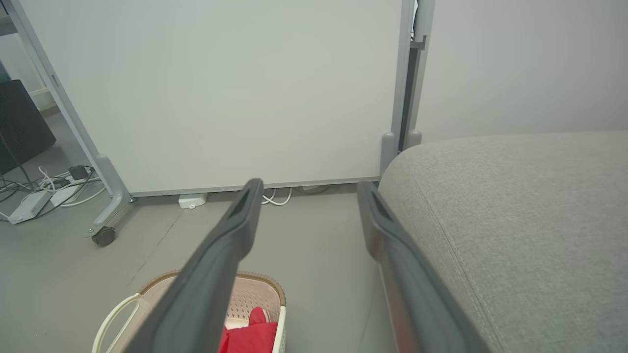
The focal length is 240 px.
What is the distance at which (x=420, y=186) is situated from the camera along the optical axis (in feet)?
1.157

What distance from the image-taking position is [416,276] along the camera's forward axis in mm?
62

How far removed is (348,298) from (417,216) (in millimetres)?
340

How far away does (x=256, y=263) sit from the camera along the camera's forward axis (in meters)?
0.669

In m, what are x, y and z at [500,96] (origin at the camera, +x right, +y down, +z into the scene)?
(0.538, -0.221, 0.666)

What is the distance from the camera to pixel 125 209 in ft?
3.054

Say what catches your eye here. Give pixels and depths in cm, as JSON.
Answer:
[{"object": "clothing", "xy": [247, 335], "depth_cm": 40.5}, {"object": "basket", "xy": [254, 289], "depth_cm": 46.7}, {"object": "seat", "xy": [514, 206], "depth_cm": 26.3}]

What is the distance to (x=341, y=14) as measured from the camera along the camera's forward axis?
0.572 metres

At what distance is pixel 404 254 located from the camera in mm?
68

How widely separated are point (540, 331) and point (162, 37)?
84.9cm

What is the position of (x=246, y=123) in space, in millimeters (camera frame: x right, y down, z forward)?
(-198, -153, 727)

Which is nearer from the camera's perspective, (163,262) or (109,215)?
(163,262)

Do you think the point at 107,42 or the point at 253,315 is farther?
the point at 107,42

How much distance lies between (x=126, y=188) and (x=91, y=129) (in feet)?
0.771

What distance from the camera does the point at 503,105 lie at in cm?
68.0

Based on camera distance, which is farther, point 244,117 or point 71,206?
point 71,206

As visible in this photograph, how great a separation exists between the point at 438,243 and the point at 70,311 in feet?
2.869

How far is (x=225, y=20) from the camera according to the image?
22.87 inches
